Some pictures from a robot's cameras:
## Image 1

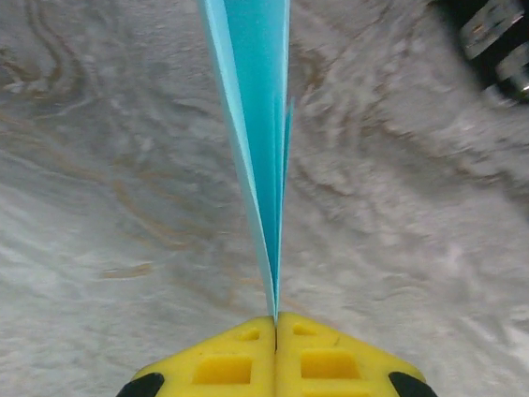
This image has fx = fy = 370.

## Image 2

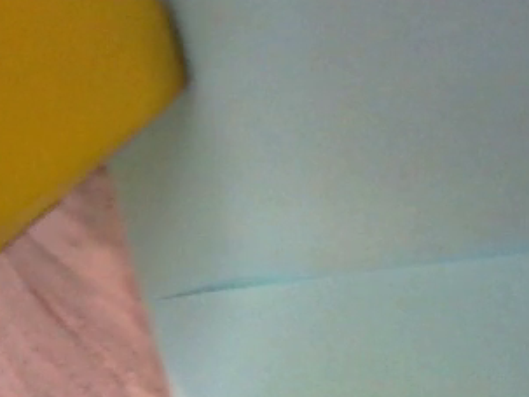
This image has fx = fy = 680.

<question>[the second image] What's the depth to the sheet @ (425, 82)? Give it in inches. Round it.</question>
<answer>3 in</answer>
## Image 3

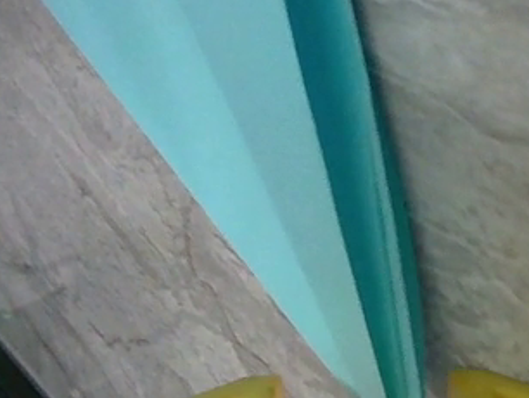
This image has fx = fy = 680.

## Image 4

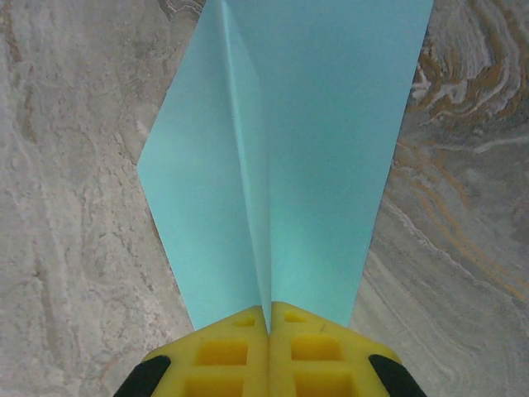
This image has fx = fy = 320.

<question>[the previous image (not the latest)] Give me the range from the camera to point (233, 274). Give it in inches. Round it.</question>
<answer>5 in</answer>
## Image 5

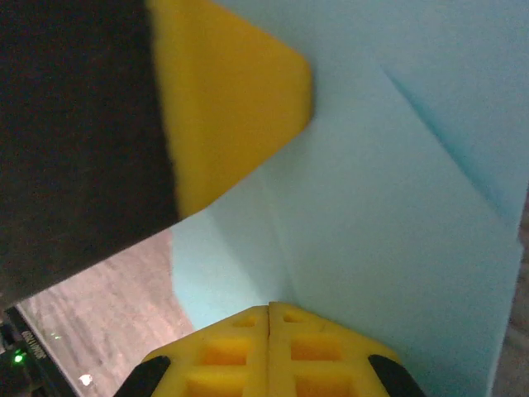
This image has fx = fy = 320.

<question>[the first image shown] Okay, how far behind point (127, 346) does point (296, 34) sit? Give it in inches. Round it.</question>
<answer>3 in</answer>
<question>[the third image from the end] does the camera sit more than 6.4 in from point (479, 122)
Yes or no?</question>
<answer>No</answer>
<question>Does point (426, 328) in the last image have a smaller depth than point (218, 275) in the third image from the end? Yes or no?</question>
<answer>Yes</answer>
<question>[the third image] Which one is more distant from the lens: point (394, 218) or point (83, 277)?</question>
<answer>Point (83, 277)</answer>
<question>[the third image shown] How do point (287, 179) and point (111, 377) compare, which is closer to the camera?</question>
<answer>Point (287, 179)</answer>
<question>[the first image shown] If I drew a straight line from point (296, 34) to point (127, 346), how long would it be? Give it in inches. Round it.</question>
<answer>9 in</answer>
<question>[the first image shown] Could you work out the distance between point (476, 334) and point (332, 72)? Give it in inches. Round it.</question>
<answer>7 in</answer>
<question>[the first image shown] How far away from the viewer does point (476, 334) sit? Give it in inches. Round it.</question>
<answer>8 in</answer>
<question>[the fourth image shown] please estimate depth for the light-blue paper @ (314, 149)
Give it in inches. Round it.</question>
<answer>5 in</answer>
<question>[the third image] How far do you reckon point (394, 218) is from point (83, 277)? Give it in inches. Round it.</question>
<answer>6 in</answer>
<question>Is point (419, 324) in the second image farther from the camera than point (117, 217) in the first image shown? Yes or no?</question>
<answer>No</answer>
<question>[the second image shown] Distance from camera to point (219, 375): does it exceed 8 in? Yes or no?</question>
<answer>No</answer>
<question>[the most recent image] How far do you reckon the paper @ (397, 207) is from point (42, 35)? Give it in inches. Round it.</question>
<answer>3 in</answer>
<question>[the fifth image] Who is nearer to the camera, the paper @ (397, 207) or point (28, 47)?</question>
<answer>Point (28, 47)</answer>
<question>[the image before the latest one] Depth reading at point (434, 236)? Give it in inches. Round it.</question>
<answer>4 in</answer>
